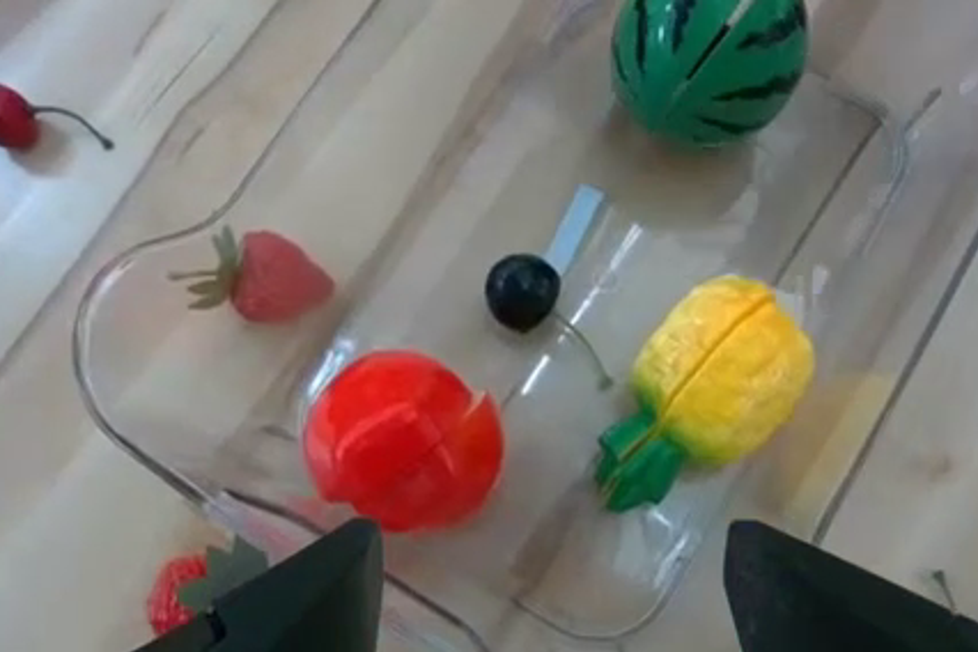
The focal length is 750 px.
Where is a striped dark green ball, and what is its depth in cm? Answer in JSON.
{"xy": [708, 53], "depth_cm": 22.7}
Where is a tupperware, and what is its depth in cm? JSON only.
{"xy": [159, 441], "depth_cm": 26.8}
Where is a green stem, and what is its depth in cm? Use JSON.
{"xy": [641, 462], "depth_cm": 22.7}
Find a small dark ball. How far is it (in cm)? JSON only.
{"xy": [519, 290], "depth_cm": 25.0}
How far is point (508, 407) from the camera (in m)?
0.262
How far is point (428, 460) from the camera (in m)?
0.201
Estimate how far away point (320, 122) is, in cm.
29.1
